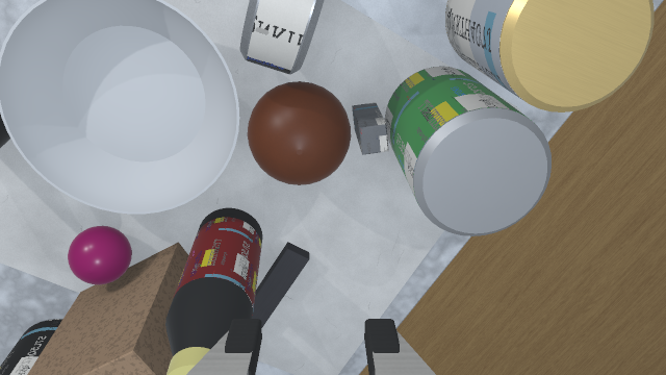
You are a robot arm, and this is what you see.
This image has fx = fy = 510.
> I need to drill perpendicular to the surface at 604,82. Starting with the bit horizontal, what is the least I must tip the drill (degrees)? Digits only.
90
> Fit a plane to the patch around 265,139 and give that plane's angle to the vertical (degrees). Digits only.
51
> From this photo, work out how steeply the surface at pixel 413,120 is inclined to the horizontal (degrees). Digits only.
90
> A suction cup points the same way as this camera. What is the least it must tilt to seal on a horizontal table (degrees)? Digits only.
25
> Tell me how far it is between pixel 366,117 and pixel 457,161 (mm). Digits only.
87
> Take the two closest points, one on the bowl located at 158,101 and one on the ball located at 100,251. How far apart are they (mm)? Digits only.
28
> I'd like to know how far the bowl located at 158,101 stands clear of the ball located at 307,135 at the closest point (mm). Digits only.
6
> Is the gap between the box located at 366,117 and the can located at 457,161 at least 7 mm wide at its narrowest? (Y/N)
N
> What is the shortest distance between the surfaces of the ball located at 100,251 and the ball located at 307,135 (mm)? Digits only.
121
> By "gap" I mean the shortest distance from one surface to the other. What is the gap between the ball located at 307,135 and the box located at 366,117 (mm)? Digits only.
5
